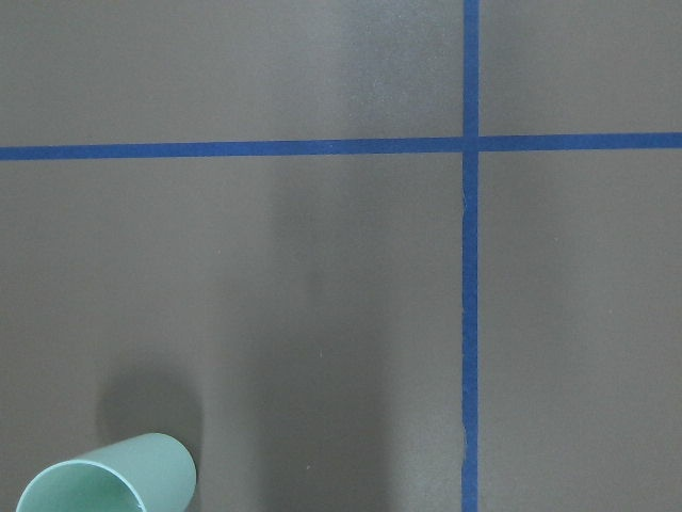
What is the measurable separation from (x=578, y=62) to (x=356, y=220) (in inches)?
6.99

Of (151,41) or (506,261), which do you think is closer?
(506,261)

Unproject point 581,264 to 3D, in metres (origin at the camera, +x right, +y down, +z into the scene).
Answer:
(0.154, 0.006, 0.315)

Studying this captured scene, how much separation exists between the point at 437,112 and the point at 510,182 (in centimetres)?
6.8

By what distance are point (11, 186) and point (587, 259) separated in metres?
0.408

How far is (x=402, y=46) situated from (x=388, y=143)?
0.067 meters

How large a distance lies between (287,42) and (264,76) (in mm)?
28

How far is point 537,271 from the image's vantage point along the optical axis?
0.318 m

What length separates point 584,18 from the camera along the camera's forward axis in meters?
0.321

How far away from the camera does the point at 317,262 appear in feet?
1.097

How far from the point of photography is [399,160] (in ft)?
1.087

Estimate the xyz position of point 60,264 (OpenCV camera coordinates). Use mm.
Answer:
(-203, 7, 355)

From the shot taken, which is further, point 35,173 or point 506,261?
point 35,173

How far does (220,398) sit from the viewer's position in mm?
337

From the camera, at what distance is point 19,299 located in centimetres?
35.7

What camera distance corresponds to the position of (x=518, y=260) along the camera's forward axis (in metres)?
0.319

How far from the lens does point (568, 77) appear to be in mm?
321

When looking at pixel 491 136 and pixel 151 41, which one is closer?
pixel 491 136

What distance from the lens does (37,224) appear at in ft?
1.176

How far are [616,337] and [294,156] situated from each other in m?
0.241

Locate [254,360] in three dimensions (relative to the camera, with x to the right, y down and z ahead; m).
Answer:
(-0.059, 0.072, 0.336)
